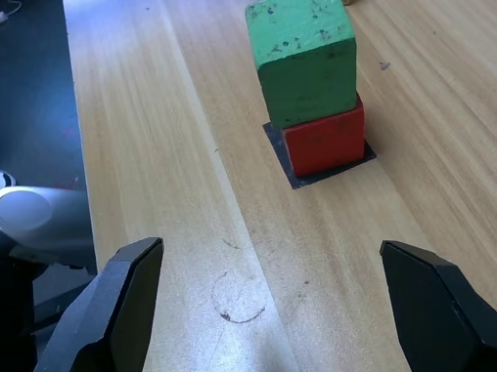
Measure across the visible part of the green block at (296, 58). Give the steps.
True span ≈ 3.8 cm
Endpoints: (256, 68), (355, 44)
Span in pixels = √((355 − 256)² + (68 − 44)²) = 102 px
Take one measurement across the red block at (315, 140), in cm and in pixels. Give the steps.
True span ≈ 3.8 cm
Endpoints: (287, 149), (364, 125)
Span in pixels = √((364 − 287)² + (149 − 125)²) = 81 px
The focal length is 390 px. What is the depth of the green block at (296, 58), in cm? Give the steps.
Distance = focal length × true span ÷ span in pixels = 390 × 3.8 ÷ 102 = 14.5 cm
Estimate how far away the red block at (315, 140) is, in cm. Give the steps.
Distance = focal length × true span ÷ span in pixels = 390 × 3.8 ÷ 81 = 18.3 cm
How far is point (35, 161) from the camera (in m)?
1.44
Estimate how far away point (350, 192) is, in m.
0.20
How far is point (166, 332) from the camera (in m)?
0.19
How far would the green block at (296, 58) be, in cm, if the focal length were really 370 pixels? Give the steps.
Distance = focal length × true span ÷ span in pixels = 370 × 3.8 ÷ 102 = 13.8 cm
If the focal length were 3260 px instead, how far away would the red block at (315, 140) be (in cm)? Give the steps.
Distance = focal length × true span ÷ span in pixels = 3260 × 3.8 ÷ 81 = 152.9 cm
